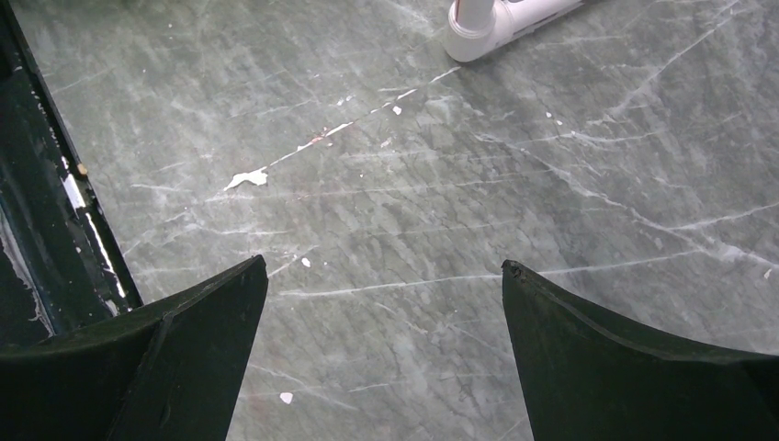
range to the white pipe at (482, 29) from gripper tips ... 208 millimetres.
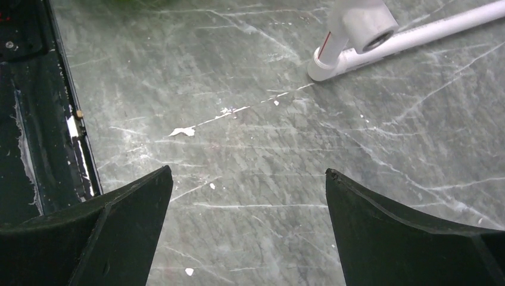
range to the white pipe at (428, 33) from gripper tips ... 378 millimetres.
